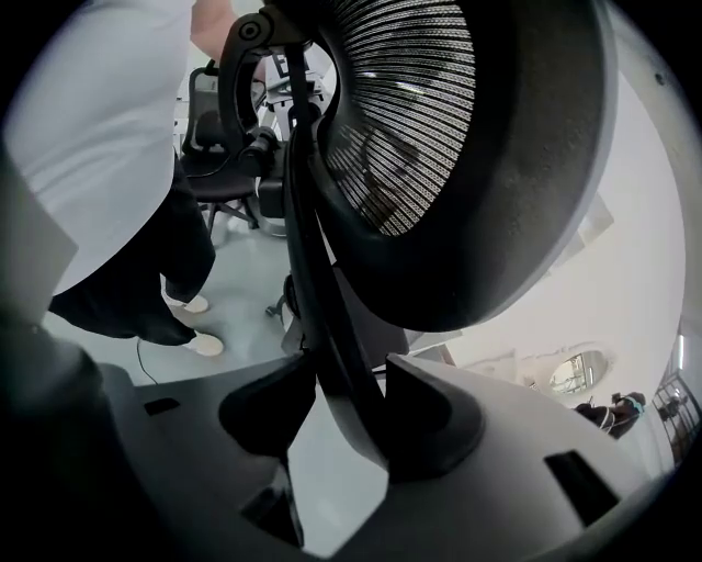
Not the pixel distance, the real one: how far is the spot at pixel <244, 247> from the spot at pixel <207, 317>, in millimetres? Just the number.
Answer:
538
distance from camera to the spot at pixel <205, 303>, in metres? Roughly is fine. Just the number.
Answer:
0.74
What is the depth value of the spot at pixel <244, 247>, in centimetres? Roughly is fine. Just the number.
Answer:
104
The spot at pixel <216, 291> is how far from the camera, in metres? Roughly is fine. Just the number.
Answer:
0.81
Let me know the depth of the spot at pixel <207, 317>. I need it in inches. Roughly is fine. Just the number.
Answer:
28
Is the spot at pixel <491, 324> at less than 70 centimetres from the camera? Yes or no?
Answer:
no
